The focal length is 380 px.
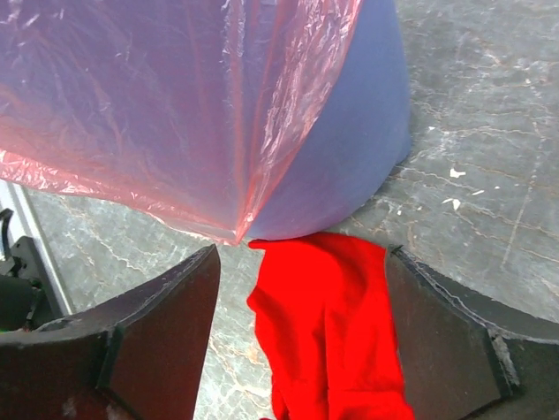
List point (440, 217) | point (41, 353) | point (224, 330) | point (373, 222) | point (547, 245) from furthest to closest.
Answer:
point (224, 330) → point (373, 222) → point (440, 217) → point (547, 245) → point (41, 353)

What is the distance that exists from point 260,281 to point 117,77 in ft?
0.780

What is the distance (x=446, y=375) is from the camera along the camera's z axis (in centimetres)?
8.4

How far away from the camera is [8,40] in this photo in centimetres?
9.6

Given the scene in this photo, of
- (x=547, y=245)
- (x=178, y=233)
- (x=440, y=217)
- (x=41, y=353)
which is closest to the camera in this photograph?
(x=41, y=353)

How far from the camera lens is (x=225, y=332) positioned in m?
0.331

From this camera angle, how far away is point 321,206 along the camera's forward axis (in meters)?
0.242

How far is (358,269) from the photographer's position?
283 millimetres

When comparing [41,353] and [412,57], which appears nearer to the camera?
[41,353]

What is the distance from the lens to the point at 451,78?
1.024ft

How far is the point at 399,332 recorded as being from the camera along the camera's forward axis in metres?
0.126

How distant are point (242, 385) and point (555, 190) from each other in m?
0.273

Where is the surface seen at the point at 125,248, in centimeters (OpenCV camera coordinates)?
(-16.6, 4.2, 42.6)

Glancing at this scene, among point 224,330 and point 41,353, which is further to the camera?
point 224,330

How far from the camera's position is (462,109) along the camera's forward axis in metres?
0.298

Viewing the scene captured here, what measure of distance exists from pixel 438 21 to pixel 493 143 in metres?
0.137

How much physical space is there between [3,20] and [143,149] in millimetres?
46

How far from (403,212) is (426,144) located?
0.199 feet

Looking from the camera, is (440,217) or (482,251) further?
(440,217)

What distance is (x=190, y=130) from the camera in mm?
126

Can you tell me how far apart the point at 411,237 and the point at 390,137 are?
0.260ft

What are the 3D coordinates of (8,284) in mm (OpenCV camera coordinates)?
(-290, 80, 427)

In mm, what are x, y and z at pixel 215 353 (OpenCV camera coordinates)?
(-54, 122, 328)
